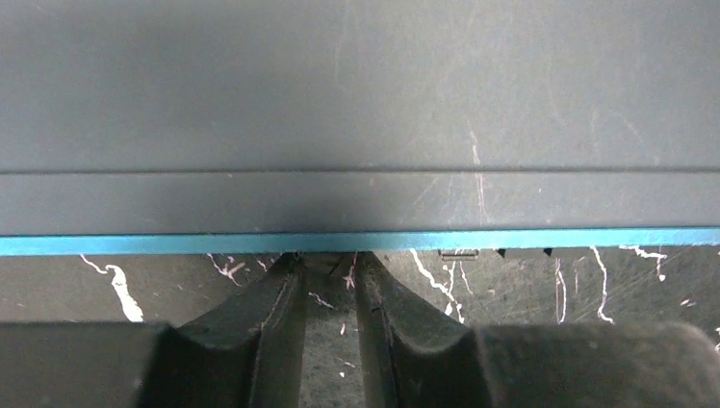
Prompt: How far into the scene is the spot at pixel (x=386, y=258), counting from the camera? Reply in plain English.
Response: The camera is 15.5 cm from the spot at pixel (x=386, y=258).

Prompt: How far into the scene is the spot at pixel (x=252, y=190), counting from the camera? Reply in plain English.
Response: The camera is 9.5 cm from the spot at pixel (x=252, y=190).

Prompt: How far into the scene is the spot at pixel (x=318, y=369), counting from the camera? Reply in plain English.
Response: The camera is 16.8 cm from the spot at pixel (x=318, y=369).

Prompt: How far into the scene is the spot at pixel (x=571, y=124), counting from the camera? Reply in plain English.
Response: The camera is 10.0 cm from the spot at pixel (x=571, y=124).

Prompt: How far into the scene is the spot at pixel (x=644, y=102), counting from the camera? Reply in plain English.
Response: The camera is 10.0 cm from the spot at pixel (x=644, y=102).

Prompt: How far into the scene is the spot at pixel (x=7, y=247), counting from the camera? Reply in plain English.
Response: The camera is 9.4 cm from the spot at pixel (x=7, y=247).

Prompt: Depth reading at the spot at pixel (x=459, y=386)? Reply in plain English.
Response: 4.4 cm or so.

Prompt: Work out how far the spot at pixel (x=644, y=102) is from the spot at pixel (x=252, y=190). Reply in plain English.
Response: Approximately 9.4 cm.

